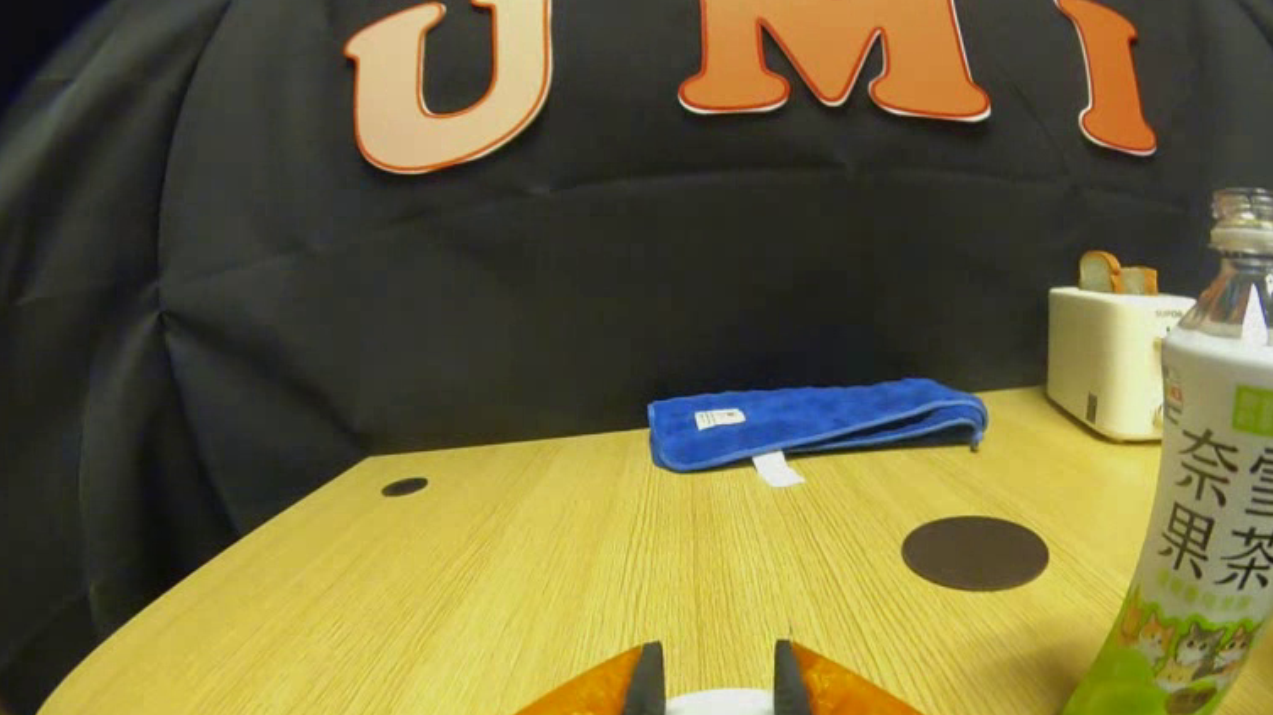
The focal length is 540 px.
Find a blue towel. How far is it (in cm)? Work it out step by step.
Pixel: (715, 430)
Opposite edges: (652, 436), (983, 406)
Size in the image = √((983 − 652)² + (436 − 406)²) = 332 px
Actual size ≈ 34.2 cm
Distance = focal length × actual size / size in the image = 540 × 34.2 / 332 = 55.6 cm
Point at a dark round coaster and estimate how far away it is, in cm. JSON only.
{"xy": [971, 551], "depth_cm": 30.4}
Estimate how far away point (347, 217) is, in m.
0.485
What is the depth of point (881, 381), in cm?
60.9
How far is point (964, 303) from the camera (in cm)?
55.7
